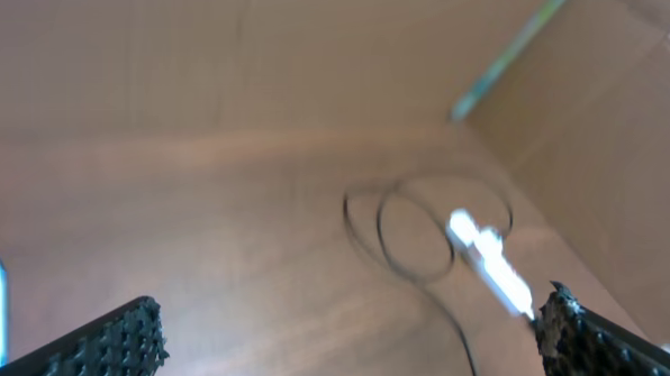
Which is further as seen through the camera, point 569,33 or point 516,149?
point 516,149

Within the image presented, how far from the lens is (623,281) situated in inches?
31.29

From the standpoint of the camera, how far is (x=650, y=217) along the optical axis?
74.0 centimetres

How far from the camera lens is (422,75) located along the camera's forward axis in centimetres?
83.6

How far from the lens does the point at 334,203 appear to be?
2.114 feet

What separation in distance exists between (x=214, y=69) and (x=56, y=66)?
19.6cm

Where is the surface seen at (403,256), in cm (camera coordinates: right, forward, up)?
(11.9, 63.8, -12.0)

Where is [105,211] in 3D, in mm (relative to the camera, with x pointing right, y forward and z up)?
(-296, 470, -30)

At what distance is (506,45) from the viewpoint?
903 millimetres

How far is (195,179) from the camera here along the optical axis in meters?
0.555

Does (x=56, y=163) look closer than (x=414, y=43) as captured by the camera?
Yes

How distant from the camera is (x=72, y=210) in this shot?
45.4 cm

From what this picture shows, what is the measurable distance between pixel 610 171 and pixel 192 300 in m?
0.867

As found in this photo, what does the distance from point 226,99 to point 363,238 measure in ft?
1.089

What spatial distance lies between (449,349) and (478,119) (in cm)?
68.1

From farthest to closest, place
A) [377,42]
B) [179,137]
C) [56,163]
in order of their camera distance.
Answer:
1. [377,42]
2. [179,137]
3. [56,163]

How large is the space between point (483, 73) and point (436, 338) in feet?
2.337

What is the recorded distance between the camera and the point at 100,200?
476 millimetres

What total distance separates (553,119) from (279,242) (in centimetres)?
73.0

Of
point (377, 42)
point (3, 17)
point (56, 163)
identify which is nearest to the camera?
point (3, 17)

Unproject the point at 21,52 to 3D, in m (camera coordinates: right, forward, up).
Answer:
(-0.357, 0.416, 0.155)

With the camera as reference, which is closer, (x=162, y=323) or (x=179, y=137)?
(x=162, y=323)

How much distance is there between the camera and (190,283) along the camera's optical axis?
46.2 centimetres
